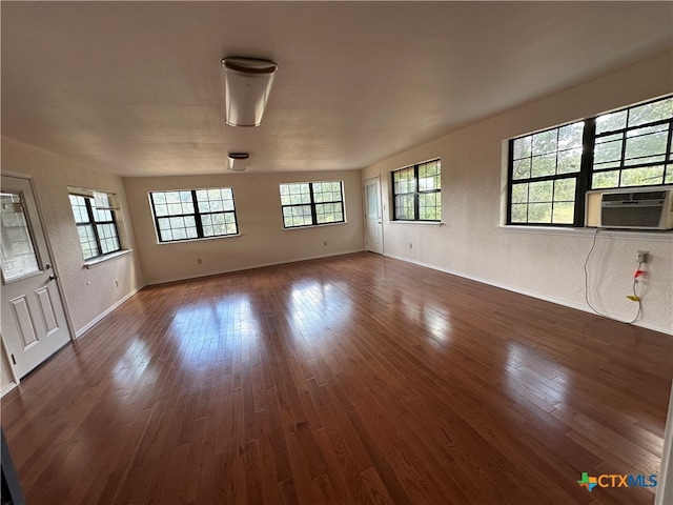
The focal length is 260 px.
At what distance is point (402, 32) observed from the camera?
1.65m

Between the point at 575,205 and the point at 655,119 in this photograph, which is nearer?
the point at 655,119

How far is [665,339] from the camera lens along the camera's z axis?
7.71 ft

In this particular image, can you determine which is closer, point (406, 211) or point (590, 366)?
point (590, 366)

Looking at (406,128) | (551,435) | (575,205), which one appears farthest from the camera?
(406,128)

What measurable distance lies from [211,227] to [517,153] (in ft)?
20.9

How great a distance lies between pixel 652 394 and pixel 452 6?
2791 millimetres

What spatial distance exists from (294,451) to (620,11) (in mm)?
3398

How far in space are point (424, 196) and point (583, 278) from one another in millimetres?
3048

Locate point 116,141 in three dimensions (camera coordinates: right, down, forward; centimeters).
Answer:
(-271, -137, 324)

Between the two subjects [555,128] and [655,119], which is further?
[555,128]

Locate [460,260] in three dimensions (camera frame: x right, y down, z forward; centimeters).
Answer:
(220, 14, 468)

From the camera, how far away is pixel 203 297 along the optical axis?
4.83 meters

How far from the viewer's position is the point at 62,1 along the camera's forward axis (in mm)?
1218

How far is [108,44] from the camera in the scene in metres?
1.53

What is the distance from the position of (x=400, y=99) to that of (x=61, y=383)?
427 cm

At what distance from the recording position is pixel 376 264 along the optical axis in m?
6.14

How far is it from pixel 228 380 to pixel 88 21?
8.33 feet

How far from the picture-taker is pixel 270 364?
2.52 metres

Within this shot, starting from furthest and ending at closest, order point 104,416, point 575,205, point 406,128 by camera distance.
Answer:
point 406,128
point 575,205
point 104,416

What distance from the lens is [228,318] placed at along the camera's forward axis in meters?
3.73

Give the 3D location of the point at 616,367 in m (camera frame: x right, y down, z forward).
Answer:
(2.19, 0.90, 2.06)

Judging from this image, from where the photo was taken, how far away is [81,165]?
4.14 meters
